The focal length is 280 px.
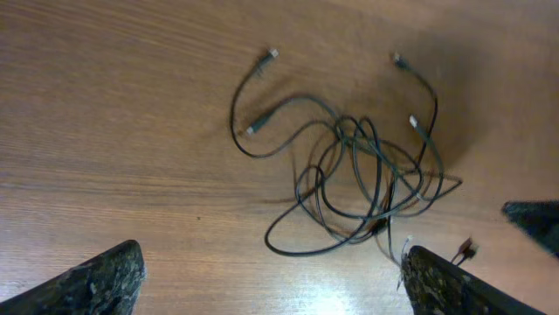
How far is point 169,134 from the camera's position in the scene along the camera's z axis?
311 millimetres

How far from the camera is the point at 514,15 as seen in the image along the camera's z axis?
44.6cm

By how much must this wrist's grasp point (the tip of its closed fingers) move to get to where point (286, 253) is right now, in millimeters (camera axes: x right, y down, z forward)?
(8, 86, 262)

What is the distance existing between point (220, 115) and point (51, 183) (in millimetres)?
183

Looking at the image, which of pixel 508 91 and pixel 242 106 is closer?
pixel 242 106

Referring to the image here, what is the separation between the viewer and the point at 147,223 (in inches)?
12.19

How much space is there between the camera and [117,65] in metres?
0.293

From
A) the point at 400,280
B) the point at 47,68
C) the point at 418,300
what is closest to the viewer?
the point at 418,300

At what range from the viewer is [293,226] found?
1.178ft

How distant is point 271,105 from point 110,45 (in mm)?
181

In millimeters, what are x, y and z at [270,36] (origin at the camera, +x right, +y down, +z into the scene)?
(-12, -145, 338)

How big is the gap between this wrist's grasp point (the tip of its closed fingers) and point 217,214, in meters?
0.249

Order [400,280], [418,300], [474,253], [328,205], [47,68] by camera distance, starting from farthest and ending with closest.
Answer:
[474,253] → [400,280] → [328,205] → [47,68] → [418,300]

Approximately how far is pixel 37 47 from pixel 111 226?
0.190 meters

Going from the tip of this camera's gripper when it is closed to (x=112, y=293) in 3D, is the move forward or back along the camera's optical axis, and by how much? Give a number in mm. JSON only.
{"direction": "back", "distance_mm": 17}

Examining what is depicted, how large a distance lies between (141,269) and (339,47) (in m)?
0.346

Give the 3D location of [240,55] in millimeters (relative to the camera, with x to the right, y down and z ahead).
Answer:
(-46, -119, 329)

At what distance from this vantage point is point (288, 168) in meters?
0.353

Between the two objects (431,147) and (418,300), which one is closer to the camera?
(418,300)

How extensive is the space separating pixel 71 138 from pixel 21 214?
0.087m

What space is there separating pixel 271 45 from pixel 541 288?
61.6 cm

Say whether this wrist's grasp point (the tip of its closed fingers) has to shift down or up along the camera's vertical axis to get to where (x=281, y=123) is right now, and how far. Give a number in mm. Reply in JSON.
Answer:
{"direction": "up", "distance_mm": 75}

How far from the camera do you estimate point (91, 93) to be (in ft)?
0.945

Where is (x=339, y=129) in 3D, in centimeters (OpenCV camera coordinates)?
(7.7, -3.6, 37.0)

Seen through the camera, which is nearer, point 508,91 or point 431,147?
point 431,147

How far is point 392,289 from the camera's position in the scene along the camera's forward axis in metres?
0.407

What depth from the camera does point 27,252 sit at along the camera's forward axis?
279 mm
